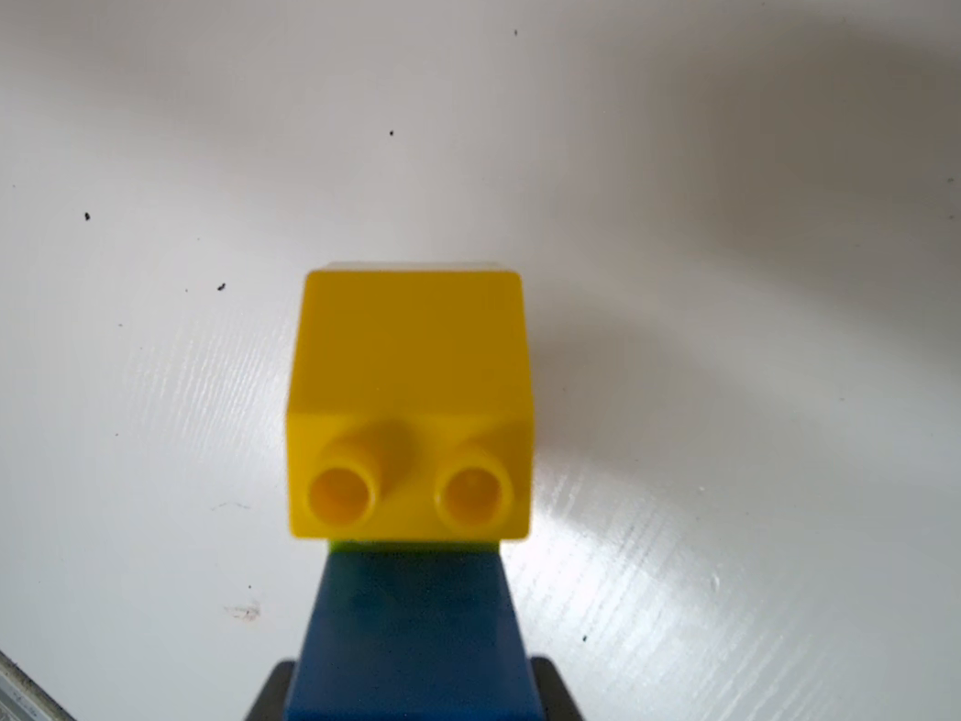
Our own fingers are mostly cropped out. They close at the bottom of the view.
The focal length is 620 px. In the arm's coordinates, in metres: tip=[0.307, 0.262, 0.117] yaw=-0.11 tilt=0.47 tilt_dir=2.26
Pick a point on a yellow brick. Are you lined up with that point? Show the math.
Yellow brick: pixel (408, 424)
Where the gripper would land: (431, 712)
Offset right in the image ≈ -0.003 m
Offset up in the image ≈ 0.043 m
Image right, in the arm's axes = (cos(yaw), sin(yaw)) = (cos(-0.11), sin(-0.11)) = (0.994, -0.110)
Image up, in the arm's axes = (-sin(yaw), cos(yaw)) = (0.110, 0.994)
Move = offset right × image right + offset up × image up = -0.003 × (0.994, -0.110) + 0.043 × (0.110, 0.994) = (0.002, 0.043) m
New position = tip + move = (0.307, 0.262) + (0.002, 0.043) = (0.309, 0.305) m
Length of the move = √(0.002² + 0.043²) = 0.043 m
Lined up (within 0.02 m)? 0.043 ≥ 0.02, so no
